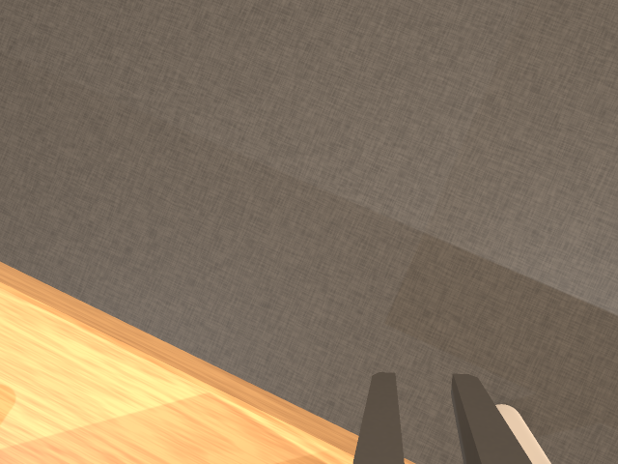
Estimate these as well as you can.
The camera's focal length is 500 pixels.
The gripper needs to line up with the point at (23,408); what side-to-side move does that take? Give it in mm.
left by 194
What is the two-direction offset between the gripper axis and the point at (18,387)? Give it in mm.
left by 197 / down by 121
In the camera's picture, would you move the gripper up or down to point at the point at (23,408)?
down
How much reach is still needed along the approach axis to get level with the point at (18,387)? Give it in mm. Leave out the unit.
144
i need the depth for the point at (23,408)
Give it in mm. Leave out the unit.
273
